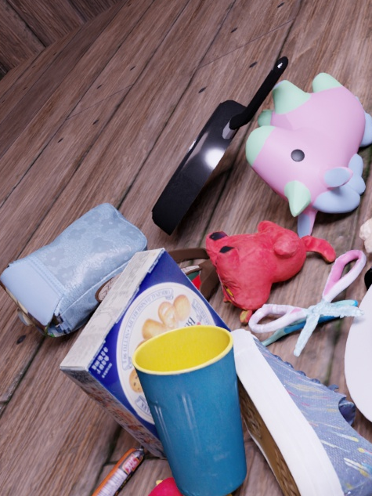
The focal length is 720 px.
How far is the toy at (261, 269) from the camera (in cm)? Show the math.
Endpoints: (225, 301), (315, 237)
Actual span ≈ 11.8 cm
Span in pixels = √((315 − 225)² + (301 − 237)²) = 110 px
Depth = focal length × actual span ÷ span in pixels = 720 × 11.8 ÷ 110 = 77.2 cm
